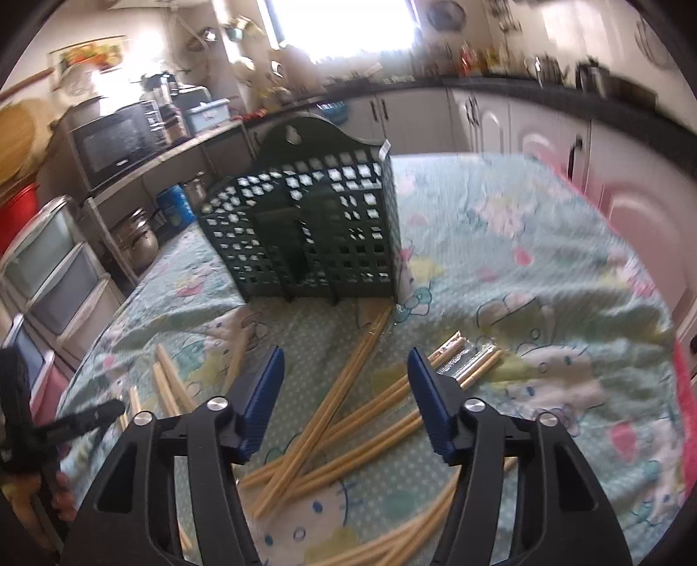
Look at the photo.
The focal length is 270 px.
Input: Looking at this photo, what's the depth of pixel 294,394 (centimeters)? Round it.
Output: Approx. 19cm
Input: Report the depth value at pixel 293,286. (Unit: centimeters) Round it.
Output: Approx. 26cm
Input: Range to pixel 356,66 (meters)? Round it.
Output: Approx. 1.51m
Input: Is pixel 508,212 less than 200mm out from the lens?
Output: No
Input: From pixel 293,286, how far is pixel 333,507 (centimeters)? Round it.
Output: Approx. 20cm
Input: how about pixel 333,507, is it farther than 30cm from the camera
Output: No
